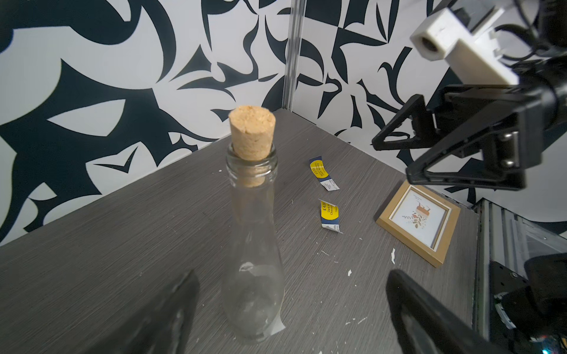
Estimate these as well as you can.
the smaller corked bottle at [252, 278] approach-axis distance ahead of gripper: 5.0 centimeters
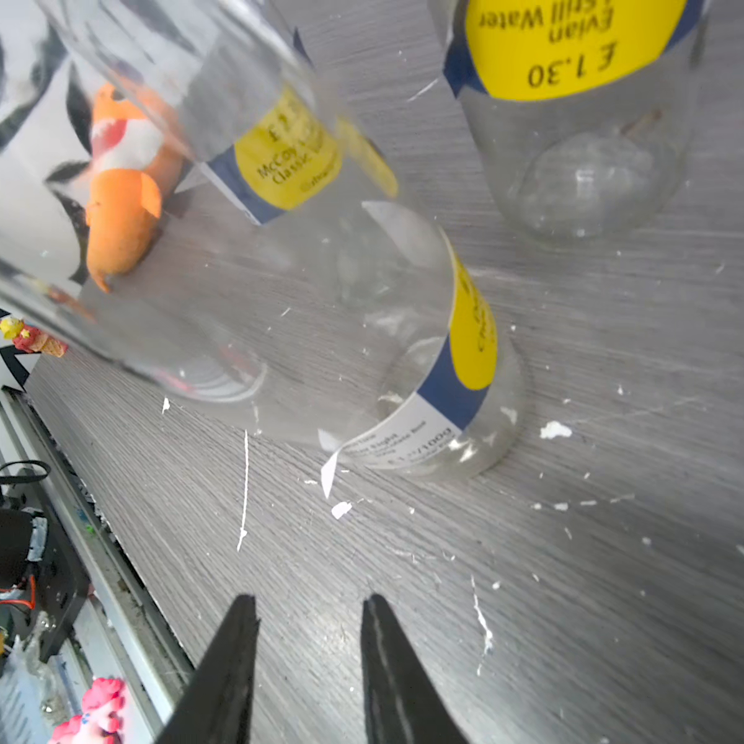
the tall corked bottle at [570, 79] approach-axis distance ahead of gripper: 7.4 centimeters
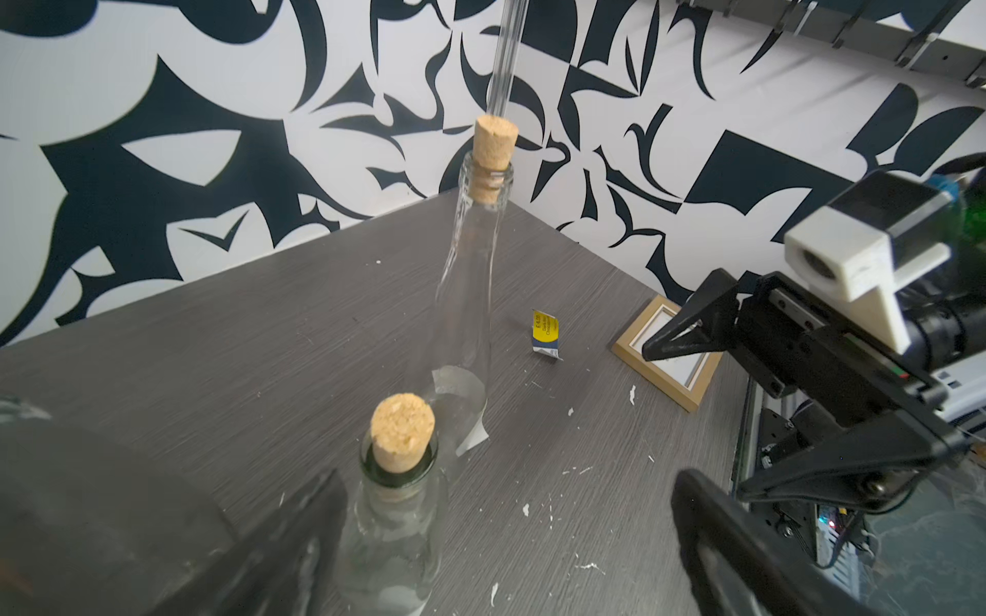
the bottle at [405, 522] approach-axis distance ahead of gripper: 2.7 centimeters
